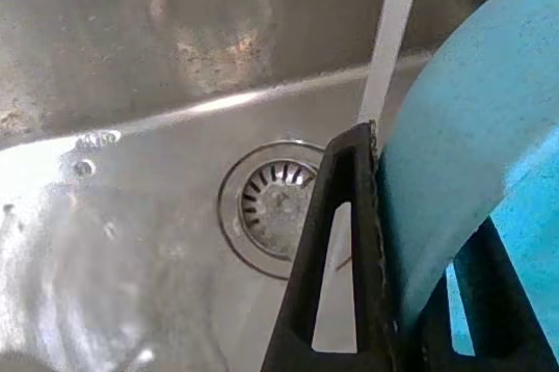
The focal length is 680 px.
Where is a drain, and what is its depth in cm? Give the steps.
Pixel: (264, 194)
Opposite edges: (247, 263), (278, 142)
Apparent size = sqrt((278 - 247)^2 + (263 - 142)^2) = 125 px
True size ≈ 9.9 cm
Distance = focal length * true size / apparent size = 680 * 9.9 / 125 = 53.9 cm
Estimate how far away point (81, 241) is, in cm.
47.0
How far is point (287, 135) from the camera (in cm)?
53.3
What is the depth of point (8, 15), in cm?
40.6
